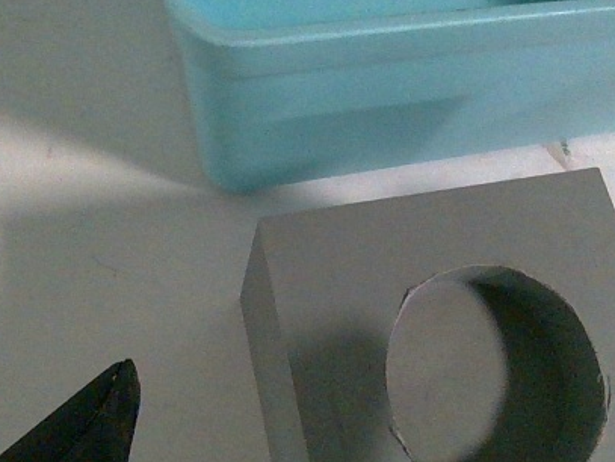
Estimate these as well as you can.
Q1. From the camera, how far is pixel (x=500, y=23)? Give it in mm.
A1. 131 mm

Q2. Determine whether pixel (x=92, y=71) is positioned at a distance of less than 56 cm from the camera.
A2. yes

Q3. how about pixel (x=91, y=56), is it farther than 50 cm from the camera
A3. no

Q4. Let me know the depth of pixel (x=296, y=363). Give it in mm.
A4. 122 mm

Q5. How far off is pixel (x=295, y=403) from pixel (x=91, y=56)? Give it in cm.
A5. 16.7 cm

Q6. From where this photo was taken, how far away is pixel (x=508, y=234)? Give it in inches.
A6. 5.4 in

